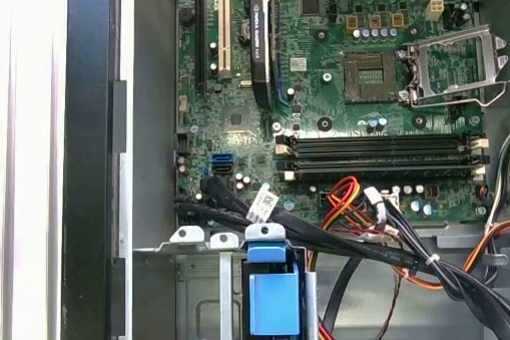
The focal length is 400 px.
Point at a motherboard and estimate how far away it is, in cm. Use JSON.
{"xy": [315, 82], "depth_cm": 32.2}
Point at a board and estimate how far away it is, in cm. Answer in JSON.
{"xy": [221, 118], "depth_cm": 32.2}
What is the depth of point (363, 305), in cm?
32.2
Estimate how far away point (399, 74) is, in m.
0.319
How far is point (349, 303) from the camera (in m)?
0.323
